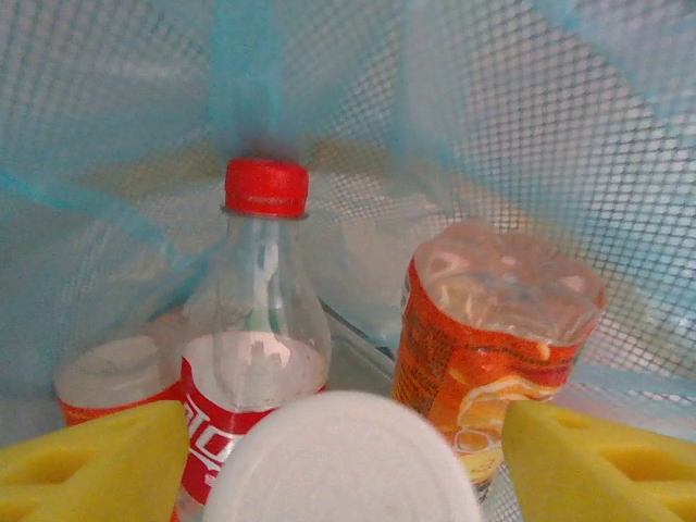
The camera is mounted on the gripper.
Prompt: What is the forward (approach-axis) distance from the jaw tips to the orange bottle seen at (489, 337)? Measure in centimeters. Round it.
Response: About 4 cm.

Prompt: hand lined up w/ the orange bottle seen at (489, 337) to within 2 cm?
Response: No

